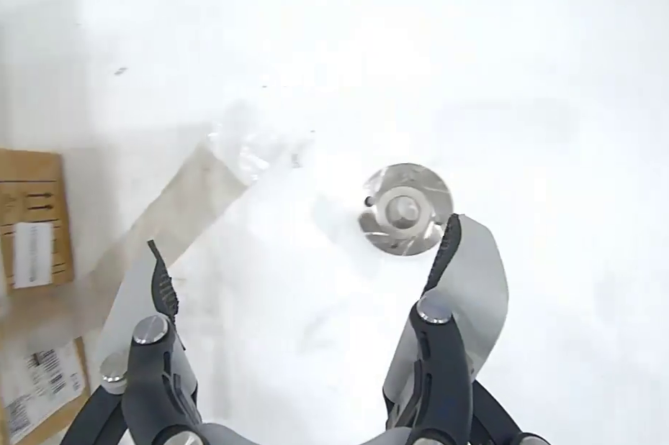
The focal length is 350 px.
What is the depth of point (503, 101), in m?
0.192
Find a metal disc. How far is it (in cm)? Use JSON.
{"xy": [407, 200], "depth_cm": 20.4}
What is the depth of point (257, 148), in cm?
24.0
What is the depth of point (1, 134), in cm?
30.8
